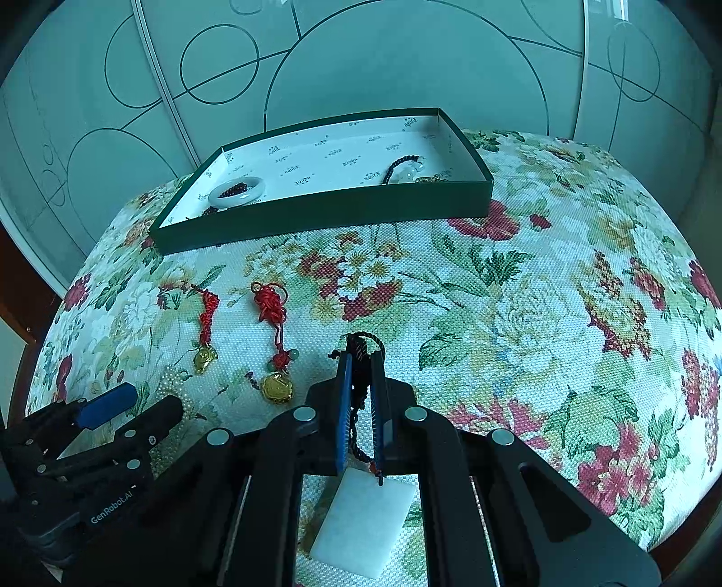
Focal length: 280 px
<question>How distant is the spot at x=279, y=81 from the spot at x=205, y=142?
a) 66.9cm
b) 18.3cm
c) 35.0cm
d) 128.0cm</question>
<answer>b) 18.3cm</answer>
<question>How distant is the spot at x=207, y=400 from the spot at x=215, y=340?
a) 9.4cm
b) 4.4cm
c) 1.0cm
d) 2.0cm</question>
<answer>b) 4.4cm</answer>
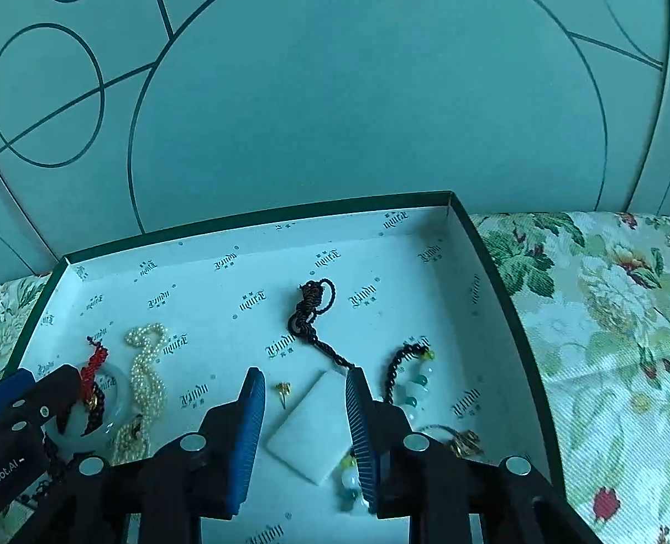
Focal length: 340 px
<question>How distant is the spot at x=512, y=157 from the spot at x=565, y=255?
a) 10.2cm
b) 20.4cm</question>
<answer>a) 10.2cm</answer>
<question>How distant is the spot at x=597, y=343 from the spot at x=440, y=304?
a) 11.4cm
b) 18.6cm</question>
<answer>a) 11.4cm</answer>
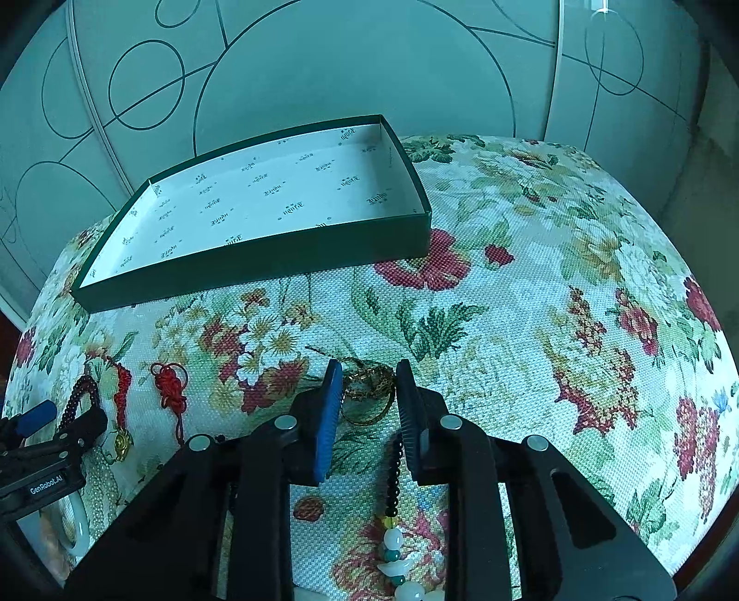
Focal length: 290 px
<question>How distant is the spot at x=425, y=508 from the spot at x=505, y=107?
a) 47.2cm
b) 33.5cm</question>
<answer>a) 47.2cm</answer>
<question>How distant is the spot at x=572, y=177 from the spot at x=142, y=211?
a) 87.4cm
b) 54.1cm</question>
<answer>b) 54.1cm</answer>
